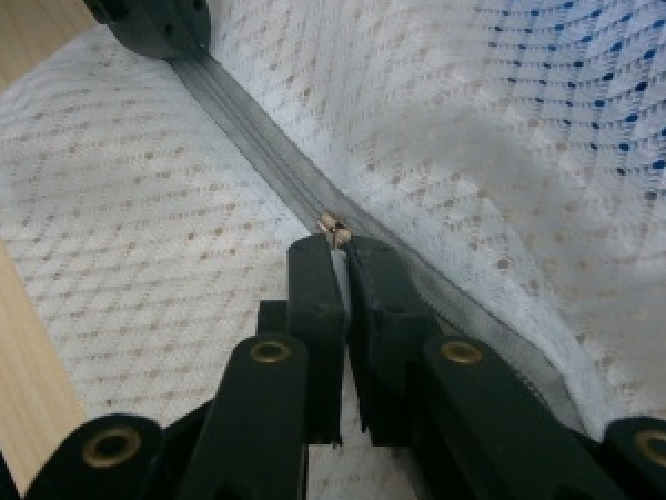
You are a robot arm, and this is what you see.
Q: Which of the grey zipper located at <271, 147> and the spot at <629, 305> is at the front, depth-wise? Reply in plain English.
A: The nearer to the camera, of the grey zipper located at <271, 147> and the spot at <629, 305>, is the spot at <629, 305>.
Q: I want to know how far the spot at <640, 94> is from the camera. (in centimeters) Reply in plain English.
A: The depth at the spot at <640, 94> is 11.3 centimeters.
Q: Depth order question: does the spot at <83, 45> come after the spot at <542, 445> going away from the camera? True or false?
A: True.
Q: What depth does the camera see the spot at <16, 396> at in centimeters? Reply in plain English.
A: The depth of the spot at <16, 396> is 12.2 centimeters.
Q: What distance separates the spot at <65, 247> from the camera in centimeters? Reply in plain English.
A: Relative to the camera, the spot at <65, 247> sits at a depth of 12.5 centimeters.
